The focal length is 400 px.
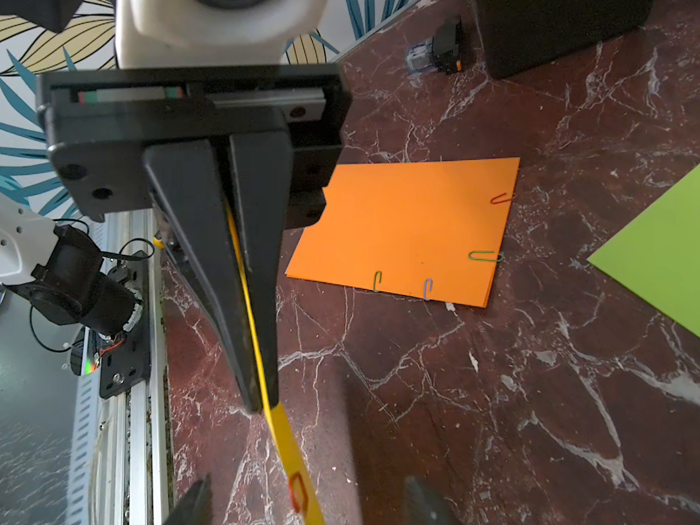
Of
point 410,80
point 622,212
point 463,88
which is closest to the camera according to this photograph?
point 622,212

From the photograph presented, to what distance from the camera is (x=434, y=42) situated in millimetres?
500

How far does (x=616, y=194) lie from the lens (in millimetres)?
351

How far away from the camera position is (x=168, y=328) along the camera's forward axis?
1.555 ft

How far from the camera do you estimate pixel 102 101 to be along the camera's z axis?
0.363 ft

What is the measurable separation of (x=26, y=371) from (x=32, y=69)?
0.415m

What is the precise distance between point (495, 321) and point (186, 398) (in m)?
0.316

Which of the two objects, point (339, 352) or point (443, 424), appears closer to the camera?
point (443, 424)

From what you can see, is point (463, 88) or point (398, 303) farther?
point (463, 88)

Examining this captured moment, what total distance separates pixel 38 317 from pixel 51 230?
0.312 metres

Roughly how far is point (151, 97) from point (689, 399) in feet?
1.091

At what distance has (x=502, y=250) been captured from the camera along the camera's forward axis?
1.192ft

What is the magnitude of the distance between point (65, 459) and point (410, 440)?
15.87 inches

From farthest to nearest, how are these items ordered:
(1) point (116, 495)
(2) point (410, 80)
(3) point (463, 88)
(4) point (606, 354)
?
(2) point (410, 80) > (3) point (463, 88) > (1) point (116, 495) > (4) point (606, 354)

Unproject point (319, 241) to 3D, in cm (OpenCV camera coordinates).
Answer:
(-3.7, -2.2, 44.6)

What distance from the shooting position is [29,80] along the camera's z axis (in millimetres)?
547

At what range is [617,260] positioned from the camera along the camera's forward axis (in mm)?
325

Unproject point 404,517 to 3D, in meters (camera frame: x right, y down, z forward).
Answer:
(0.037, 0.171, 0.289)

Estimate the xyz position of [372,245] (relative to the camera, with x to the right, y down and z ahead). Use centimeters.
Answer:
(2.0, -1.6, 41.5)

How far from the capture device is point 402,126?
48.7 centimetres

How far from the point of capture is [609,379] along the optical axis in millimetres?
289

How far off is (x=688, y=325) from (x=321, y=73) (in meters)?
0.291

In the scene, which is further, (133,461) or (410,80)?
(410,80)
